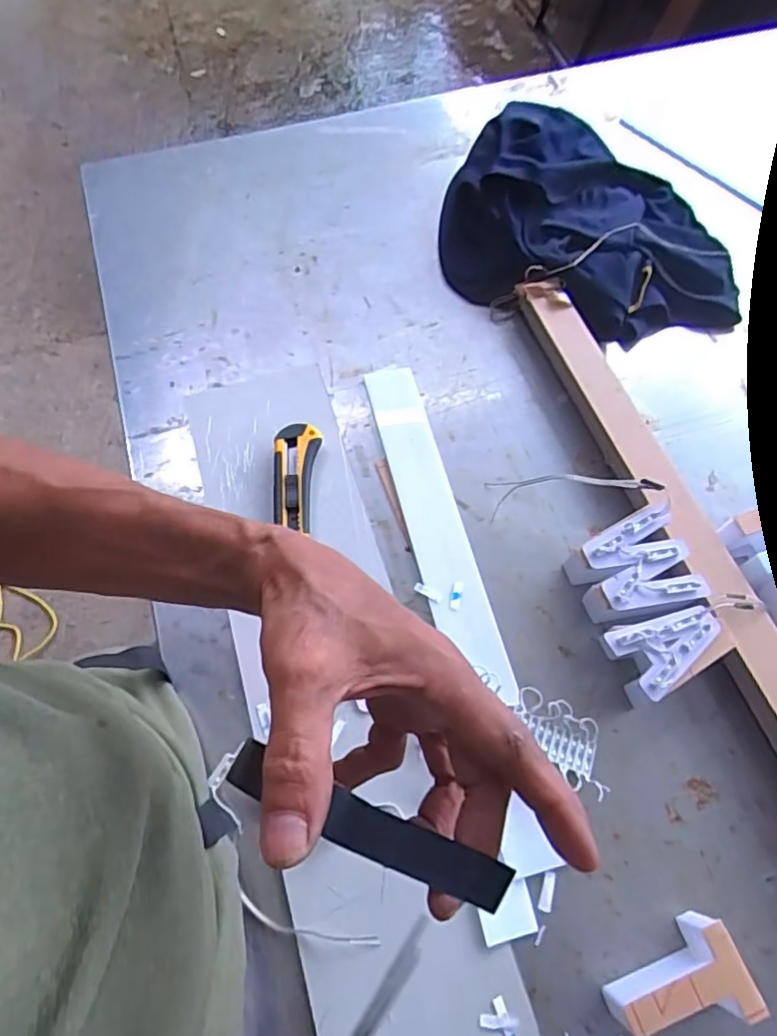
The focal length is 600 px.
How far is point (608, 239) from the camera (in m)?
0.63
